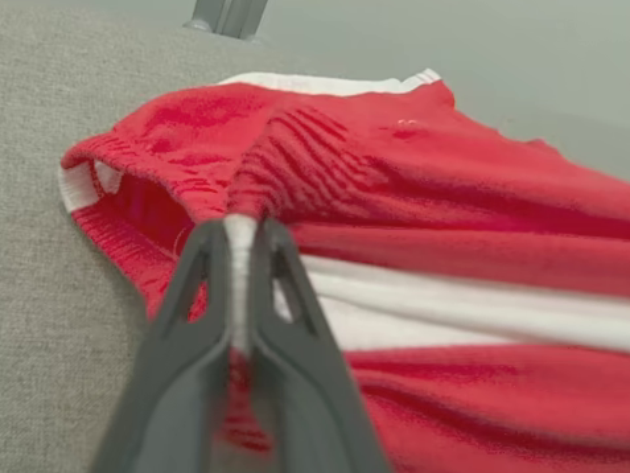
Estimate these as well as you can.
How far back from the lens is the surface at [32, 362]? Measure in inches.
The surface at [32, 362] has a depth from the camera of 7.5 inches.
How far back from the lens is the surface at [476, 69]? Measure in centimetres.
The surface at [476, 69] appears at a camera distance of 84.0 centimetres.
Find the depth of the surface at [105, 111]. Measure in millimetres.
The depth of the surface at [105, 111] is 293 millimetres.
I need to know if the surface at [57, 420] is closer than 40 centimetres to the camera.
Yes.
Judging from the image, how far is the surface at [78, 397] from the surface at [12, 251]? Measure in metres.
Measured point to point, the surface at [78, 397] and the surface at [12, 251] are 0.060 metres apart.
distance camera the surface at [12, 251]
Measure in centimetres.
Measured from the camera, the surface at [12, 251] is 21.4 centimetres away.
